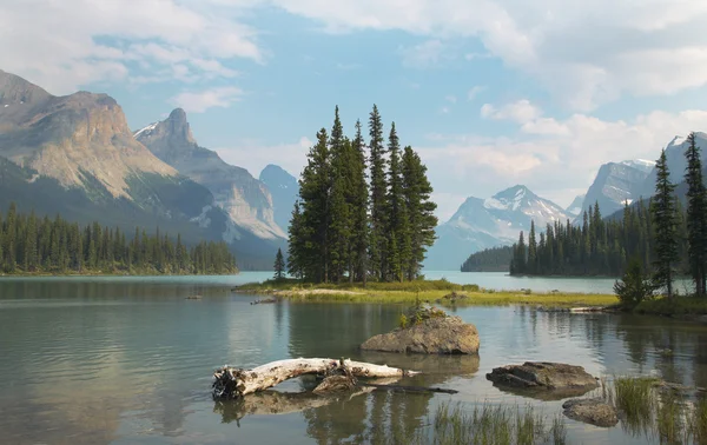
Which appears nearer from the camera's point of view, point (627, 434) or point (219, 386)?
point (627, 434)

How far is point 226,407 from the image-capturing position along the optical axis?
18859 millimetres

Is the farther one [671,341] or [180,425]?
[671,341]

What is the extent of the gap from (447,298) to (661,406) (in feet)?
172

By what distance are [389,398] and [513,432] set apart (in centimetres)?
548

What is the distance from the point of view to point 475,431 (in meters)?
15.4

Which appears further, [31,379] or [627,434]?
[31,379]

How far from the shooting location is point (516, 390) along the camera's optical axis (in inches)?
846

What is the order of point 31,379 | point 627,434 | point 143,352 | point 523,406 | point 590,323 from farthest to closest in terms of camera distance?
point 590,323 > point 143,352 > point 31,379 > point 523,406 > point 627,434

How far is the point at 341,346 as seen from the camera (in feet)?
106

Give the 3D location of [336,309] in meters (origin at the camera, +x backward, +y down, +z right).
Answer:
(-58.72, 9.54, -1.88)

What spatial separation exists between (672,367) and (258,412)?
66.2ft

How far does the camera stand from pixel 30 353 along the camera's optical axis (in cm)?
2967

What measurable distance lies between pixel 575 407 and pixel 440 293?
2333 inches

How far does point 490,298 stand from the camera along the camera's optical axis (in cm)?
7169

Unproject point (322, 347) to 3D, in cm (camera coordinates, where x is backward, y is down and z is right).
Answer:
(-3200, 754, -188)

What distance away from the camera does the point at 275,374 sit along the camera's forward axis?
69.1 feet

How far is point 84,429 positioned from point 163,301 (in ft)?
195

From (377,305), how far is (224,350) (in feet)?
111

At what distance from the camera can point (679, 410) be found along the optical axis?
17406 mm

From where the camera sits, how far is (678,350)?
31.7 m

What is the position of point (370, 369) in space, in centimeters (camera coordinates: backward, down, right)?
(-2333, 642, 75)

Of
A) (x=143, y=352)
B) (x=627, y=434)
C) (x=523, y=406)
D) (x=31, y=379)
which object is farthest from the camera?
(x=143, y=352)
